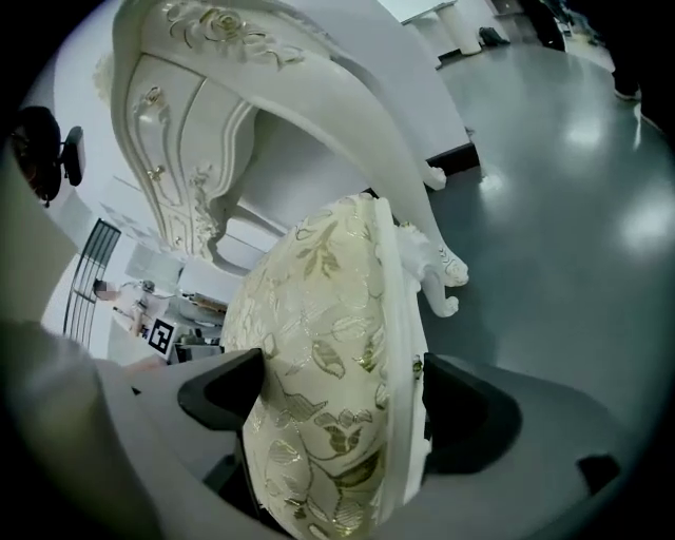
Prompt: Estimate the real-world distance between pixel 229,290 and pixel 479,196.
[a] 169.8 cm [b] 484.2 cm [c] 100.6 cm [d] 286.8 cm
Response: a

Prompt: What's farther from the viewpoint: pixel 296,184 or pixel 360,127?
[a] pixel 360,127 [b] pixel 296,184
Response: b

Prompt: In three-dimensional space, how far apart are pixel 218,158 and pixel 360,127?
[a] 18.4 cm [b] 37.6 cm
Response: a

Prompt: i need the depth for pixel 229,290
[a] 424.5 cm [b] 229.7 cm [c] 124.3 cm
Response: c

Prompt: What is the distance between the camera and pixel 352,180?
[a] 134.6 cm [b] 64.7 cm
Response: b

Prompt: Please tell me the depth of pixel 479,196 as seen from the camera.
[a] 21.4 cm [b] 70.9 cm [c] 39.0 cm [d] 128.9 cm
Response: c

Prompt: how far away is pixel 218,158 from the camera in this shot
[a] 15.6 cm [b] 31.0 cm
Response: a

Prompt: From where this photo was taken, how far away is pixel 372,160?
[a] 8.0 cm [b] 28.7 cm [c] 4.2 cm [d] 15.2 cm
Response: d

